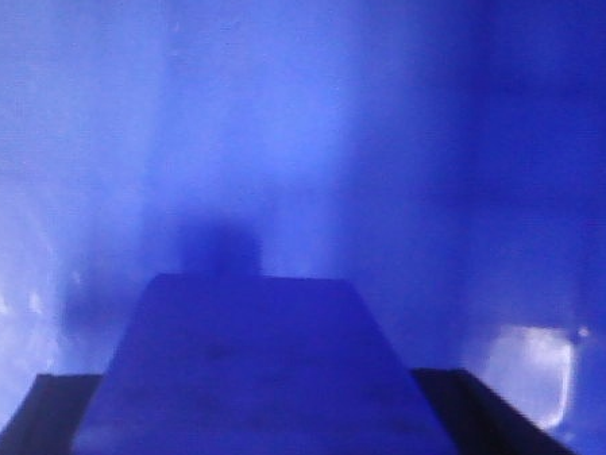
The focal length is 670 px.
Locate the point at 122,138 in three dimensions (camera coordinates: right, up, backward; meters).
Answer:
(-0.041, 0.020, -0.150)

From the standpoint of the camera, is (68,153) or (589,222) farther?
(589,222)

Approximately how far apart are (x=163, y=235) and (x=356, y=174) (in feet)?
0.160

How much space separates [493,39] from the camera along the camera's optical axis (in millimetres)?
165

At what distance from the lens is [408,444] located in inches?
2.86

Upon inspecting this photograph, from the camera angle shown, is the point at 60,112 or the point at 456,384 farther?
the point at 60,112

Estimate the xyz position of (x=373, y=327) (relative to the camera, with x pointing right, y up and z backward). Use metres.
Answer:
(0.010, -0.015, -0.100)

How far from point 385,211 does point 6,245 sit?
0.089 meters

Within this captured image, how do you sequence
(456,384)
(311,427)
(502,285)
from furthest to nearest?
1. (502,285)
2. (456,384)
3. (311,427)

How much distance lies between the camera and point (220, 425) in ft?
0.241

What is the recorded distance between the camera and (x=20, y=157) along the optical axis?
0.147 m

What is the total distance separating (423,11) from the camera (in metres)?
0.160

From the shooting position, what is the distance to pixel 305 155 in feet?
0.526

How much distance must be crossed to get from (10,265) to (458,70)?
0.114 meters

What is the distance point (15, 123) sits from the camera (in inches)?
5.75

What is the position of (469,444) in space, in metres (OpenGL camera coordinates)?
(0.022, -0.030, -0.093)

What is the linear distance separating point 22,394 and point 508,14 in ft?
0.476

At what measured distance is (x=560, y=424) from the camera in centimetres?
17.8

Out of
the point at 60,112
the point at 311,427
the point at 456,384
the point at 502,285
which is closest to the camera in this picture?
the point at 311,427

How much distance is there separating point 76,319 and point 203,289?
49mm

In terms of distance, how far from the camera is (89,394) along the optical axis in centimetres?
9.7
